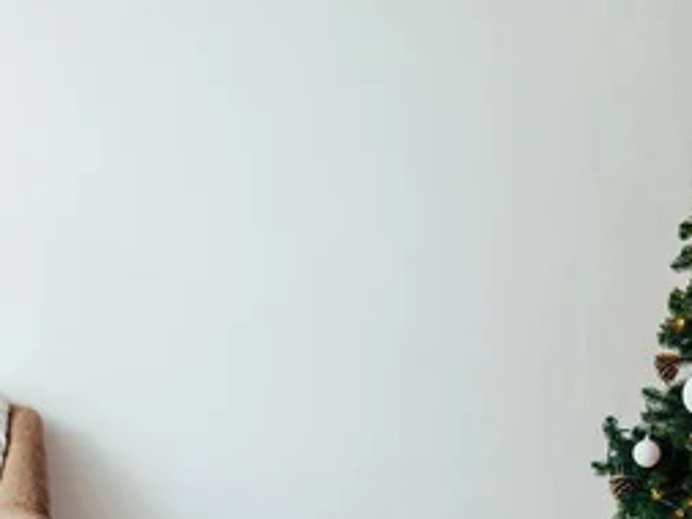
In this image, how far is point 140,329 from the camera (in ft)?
15.9

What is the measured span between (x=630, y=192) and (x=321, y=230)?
88 cm

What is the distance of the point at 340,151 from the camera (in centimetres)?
489

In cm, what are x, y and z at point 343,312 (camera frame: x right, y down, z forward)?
(-1, 15, 489)

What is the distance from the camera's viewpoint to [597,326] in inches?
195

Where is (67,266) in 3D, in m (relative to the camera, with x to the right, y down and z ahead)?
(-0.77, 0.02, 4.82)

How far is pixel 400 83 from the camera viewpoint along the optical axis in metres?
4.91

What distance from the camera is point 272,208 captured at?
4.88m

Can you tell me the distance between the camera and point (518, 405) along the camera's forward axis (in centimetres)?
492

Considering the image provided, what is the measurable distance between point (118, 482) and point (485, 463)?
103 cm

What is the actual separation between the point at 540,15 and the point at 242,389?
1339 mm

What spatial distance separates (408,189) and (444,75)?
1.10 ft

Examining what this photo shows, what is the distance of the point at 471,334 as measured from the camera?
491 centimetres

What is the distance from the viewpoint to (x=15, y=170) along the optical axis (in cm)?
482

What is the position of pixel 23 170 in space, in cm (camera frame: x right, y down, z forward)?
(-89, -25, 482)

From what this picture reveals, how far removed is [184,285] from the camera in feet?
15.9

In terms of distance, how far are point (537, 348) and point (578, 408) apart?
0.21 meters

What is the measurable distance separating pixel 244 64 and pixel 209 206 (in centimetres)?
41
